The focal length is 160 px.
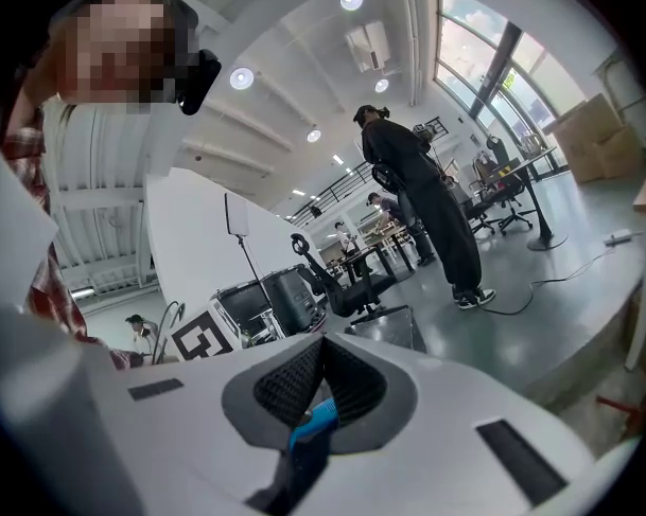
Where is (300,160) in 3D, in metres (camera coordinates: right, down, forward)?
(-0.975, -4.268, 6.354)

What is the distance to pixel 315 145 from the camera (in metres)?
5.959

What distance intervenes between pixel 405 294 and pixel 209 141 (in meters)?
7.405

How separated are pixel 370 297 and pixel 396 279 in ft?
0.948

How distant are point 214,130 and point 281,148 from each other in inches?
109.27

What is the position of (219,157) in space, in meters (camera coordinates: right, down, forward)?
(-4.041, -3.923, 5.000)

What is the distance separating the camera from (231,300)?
1.548 m

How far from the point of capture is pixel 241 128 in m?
4.593

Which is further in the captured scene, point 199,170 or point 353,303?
point 199,170

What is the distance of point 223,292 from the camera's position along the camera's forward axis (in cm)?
149.7

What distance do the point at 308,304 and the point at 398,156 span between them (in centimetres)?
226.3

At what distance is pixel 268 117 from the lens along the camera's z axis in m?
4.621

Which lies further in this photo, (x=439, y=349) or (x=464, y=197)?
(x=464, y=197)

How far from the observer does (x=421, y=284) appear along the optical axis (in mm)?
1858

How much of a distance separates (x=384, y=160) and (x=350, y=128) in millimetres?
6542

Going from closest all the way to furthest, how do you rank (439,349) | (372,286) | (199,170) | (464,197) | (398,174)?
(439,349) → (398,174) → (372,286) → (464,197) → (199,170)

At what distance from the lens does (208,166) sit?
5.065 meters

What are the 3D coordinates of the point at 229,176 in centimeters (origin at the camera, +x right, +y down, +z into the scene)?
(-402.7, -353.0, 593.0)

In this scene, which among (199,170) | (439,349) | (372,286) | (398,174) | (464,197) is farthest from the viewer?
(199,170)

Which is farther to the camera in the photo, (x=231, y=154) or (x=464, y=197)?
(x=231, y=154)

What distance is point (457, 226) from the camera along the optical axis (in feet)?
2.722

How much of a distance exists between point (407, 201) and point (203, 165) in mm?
7290

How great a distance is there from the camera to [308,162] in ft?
21.060
